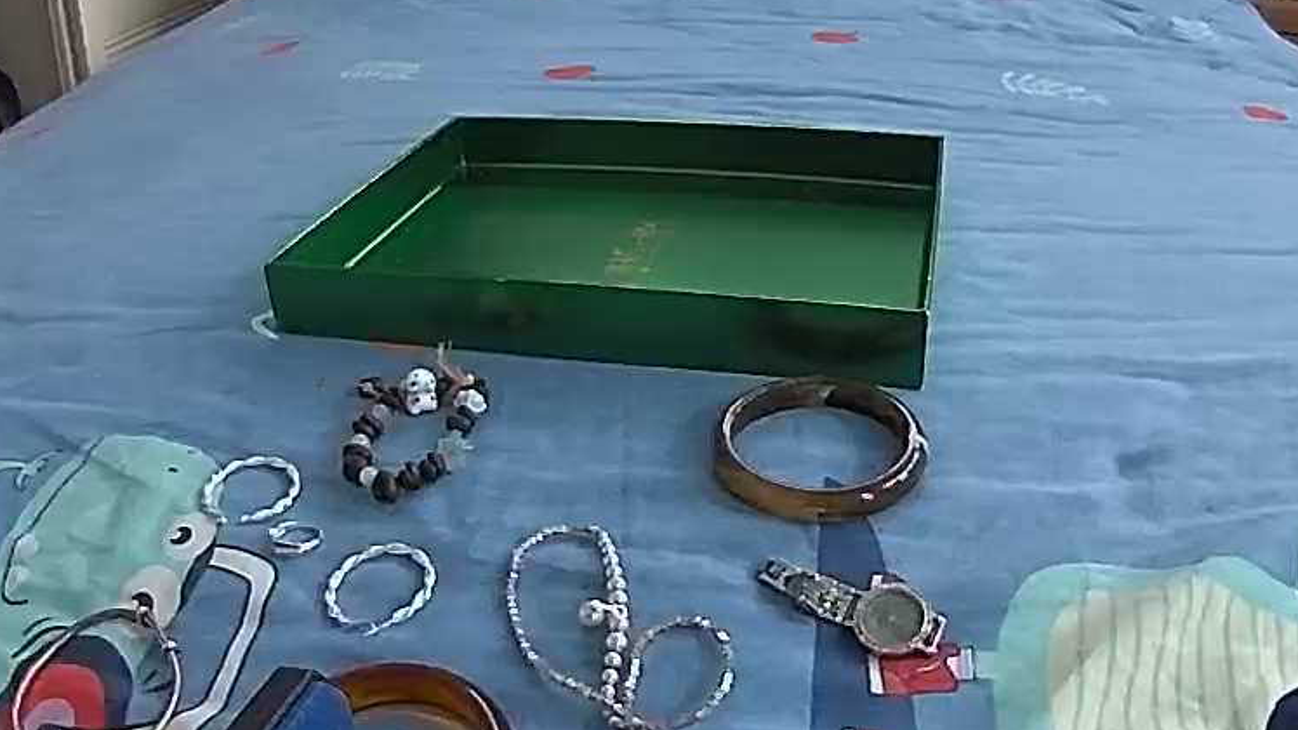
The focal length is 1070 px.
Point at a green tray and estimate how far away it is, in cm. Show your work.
Position in the image: (558, 237)
Edges: (328, 212), (931, 262)
Span in pixels = sqrt((931 - 328)**2 + (262 - 212)**2) = 605 px
Physical span ~ 30.9 cm
Depth = focal length * physical span / span in pixels = 1070 * 30.9 / 605 = 54.6 cm
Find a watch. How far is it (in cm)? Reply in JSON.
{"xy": [876, 612], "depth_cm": 32.0}
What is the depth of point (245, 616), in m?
0.32
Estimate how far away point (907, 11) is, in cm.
106.0
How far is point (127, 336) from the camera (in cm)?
45.9
